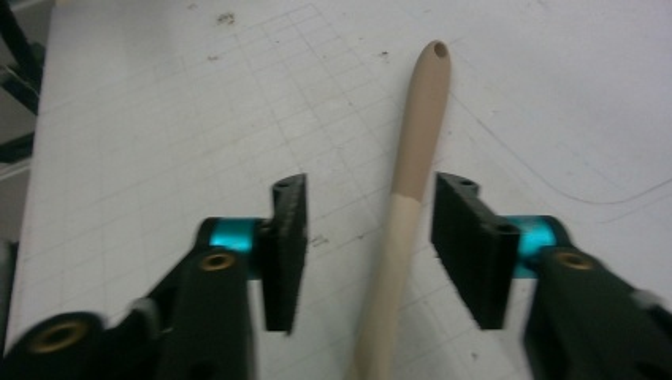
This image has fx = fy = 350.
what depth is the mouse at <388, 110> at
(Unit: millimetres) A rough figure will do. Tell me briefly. I can't spot any mouse.
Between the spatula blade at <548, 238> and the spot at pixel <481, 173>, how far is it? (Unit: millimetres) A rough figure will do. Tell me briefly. I don't see the spatula blade anywhere in the frame.
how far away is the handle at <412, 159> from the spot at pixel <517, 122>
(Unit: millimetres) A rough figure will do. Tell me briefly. Between the spot at pixel <517, 122> and the handle at <412, 159>, the distance is 67 millimeters.
